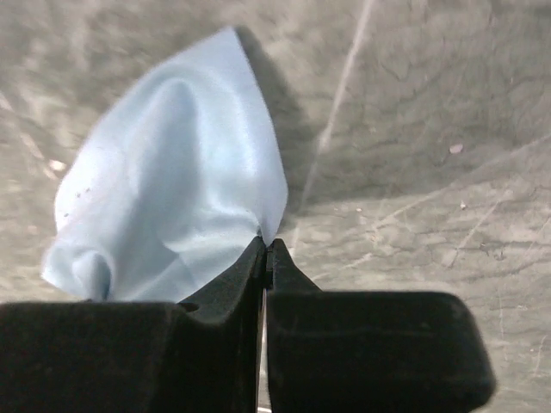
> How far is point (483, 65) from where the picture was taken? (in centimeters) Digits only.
11.0
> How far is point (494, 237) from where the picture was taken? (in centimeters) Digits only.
14.7
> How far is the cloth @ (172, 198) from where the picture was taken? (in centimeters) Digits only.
15.8
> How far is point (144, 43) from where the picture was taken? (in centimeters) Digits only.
13.4
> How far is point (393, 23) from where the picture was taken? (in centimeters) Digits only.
10.9
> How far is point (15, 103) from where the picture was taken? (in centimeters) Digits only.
16.9
